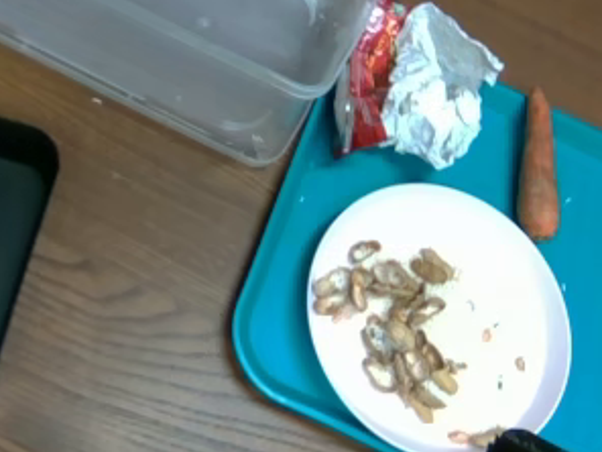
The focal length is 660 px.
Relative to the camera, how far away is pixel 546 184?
521 millimetres

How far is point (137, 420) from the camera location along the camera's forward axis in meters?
0.391

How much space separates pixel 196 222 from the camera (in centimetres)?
44.7

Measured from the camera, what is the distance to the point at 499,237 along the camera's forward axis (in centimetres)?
50.0

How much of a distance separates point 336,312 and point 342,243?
0.048 metres

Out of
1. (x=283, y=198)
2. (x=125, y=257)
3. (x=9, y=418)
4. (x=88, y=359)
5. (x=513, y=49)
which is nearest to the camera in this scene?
(x=9, y=418)

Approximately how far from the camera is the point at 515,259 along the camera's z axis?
499 millimetres

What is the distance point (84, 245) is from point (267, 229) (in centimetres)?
12.3

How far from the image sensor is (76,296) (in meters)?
0.402

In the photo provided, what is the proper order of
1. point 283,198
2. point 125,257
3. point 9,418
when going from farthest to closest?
point 283,198 > point 125,257 > point 9,418

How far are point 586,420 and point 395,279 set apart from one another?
164mm

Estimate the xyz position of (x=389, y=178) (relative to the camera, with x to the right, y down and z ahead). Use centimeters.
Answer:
(6.2, -3.5, 50.9)

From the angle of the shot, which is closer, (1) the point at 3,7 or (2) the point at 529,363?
(1) the point at 3,7

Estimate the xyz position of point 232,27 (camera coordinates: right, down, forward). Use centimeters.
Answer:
(-5.3, -15.3, 50.7)

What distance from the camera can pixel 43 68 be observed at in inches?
17.54

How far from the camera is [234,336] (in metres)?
0.420

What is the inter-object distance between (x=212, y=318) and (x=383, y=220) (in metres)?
0.141

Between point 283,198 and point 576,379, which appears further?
point 576,379

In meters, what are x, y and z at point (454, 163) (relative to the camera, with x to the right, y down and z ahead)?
(0.113, -0.047, 0.532)

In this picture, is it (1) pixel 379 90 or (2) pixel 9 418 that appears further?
(1) pixel 379 90

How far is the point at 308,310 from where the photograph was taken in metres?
0.440

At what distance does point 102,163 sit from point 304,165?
143 millimetres

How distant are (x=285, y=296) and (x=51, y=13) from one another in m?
0.238
